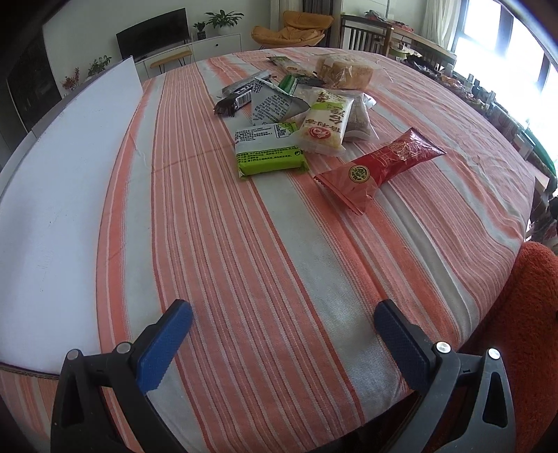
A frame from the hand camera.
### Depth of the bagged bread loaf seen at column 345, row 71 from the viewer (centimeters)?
Estimated at 22.8 centimeters.

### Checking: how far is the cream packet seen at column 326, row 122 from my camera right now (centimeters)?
I'd say 14.9 centimeters.

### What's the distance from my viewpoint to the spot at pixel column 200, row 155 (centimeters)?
The camera is 17.4 centimeters from the spot at pixel column 200, row 155.

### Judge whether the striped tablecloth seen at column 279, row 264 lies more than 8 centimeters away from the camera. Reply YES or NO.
YES.

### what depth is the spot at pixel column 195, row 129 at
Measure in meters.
Approximately 0.199 meters.

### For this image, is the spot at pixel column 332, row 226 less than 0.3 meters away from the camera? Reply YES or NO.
YES.

